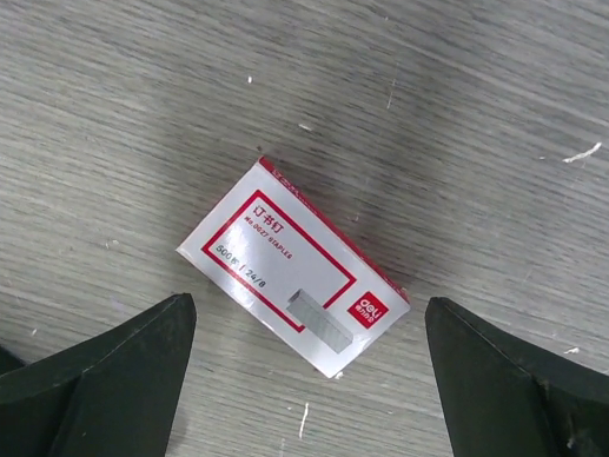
Point <18, 165> lies at roughly 15 centimetres from the camera.
In the real scene, point <18, 165> and the staples at <292, 267> are separated by 9 centimetres, point to point.
The direct distance between point <542, 158> and point <96, 200> works out to 15 centimetres.
The Euclidean distance from point <25, 113> to point <449, 230> measures 14 centimetres.
The staples at <292, 267> is at a depth of 15 centimetres.
Measured from the camera, point <25, 113> is 15 centimetres away.
From the lens, point <96, 200> is about 15 centimetres away.
From where the picture was taken, point <449, 230> is about 15 centimetres away.
